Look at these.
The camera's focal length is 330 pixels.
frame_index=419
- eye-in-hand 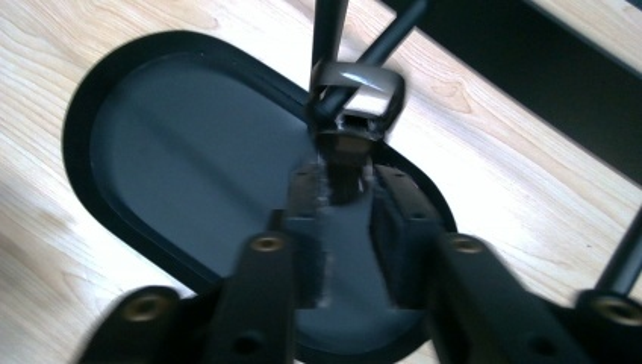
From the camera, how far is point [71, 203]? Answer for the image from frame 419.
Roughly 242 mm.
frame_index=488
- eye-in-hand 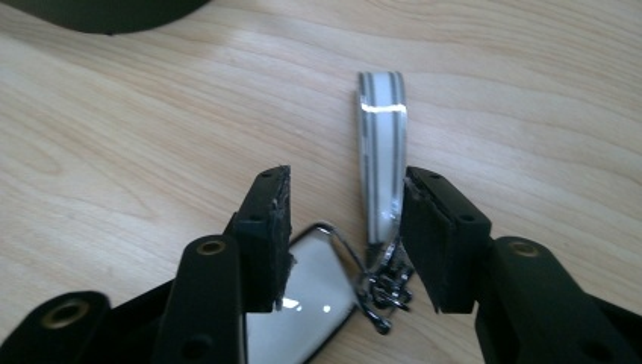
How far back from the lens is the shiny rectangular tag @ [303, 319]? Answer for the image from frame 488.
Roughly 133 mm.
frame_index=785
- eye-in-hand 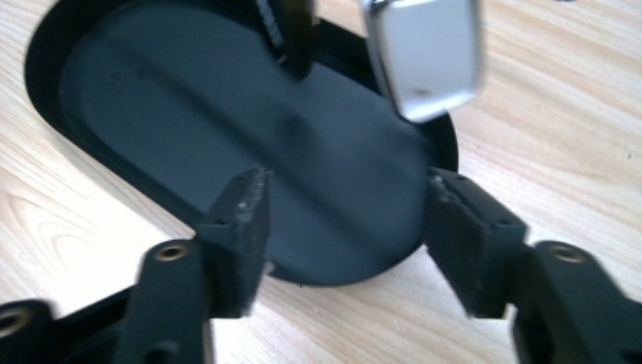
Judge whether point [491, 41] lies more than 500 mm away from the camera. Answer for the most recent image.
No.
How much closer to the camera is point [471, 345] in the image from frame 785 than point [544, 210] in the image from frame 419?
89 mm.
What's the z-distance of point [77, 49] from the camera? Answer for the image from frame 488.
Roughly 154 mm.
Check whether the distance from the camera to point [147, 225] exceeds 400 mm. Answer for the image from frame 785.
No.
